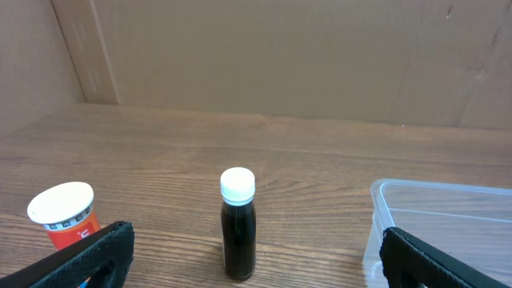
Quick one: fingertip distance to the box at (x=456, y=215)? (Unit: centimeters)
24.7 cm
What forward advance puts the fingertips level with the white ribbed cap at (x=237, y=177)? (Unit: centimeters)
11.7 cm
is the white ribbed cap at (x=237, y=177) left of the jaws
Write 1 for yes and 0 for no.
1
